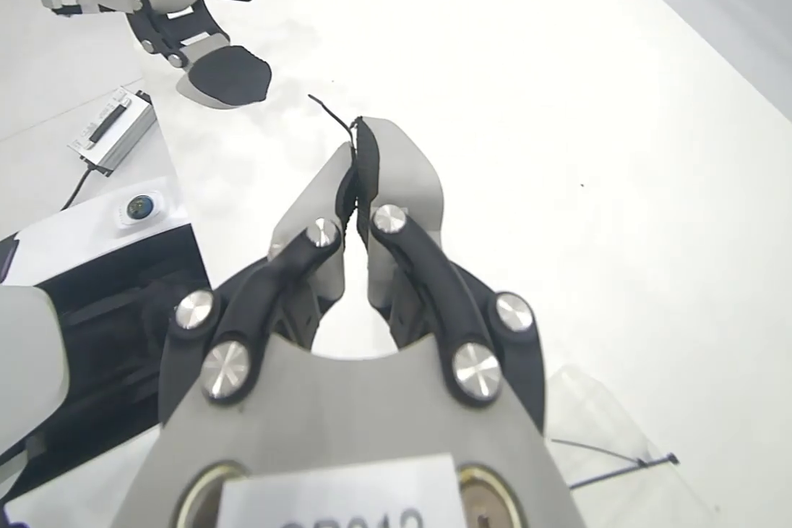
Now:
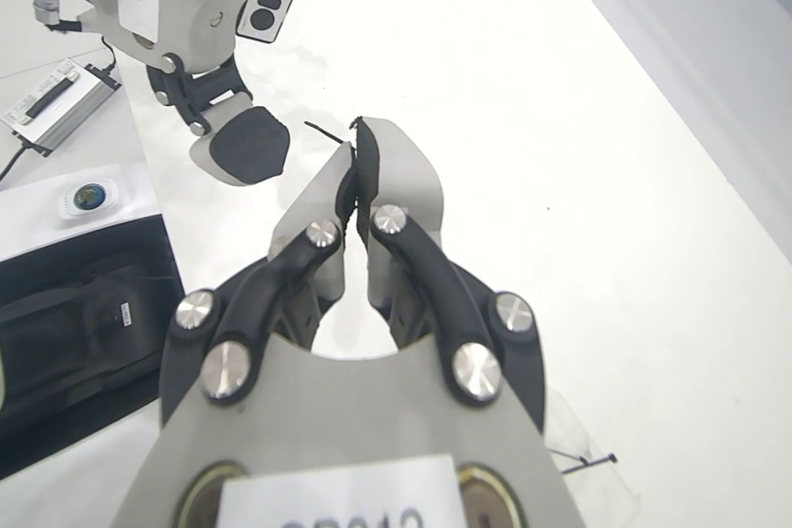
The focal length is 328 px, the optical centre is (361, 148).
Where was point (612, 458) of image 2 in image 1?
[672, 459]
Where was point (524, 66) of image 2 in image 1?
[543, 38]
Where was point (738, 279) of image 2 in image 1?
out of view
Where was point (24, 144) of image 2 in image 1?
[89, 166]
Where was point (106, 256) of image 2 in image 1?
[158, 262]
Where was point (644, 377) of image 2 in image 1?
[709, 370]
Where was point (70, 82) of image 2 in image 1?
[123, 107]
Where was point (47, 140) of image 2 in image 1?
[108, 161]
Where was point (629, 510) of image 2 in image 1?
[697, 517]
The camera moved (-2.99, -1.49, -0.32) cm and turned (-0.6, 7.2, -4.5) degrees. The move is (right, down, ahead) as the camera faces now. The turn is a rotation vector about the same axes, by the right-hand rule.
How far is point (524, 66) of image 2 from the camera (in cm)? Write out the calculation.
Match in image 1: (543, 38)
Lens distortion: small
Without the rotation = (543, 38) rotated by (0.6, -7.2, 4.5) degrees = (500, 53)
Shift in x = 500 − 524 = -24 px
Pixels from centre = 500 − 361 = 139 px
Depth = (focal length × move right − pixels from centre × move ahead) ÷ shift = (328 × (-2.99) − 139 × (-0.32)) ÷ (-24) = (-980.72 − (-44.48)) ÷ (-24) = -936.24 ÷ (-24) = 39.0 cm
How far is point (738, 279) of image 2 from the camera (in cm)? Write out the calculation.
Match in image 1: out of view, so can't triangulate
Estimated depth ≈ 34.6 cm
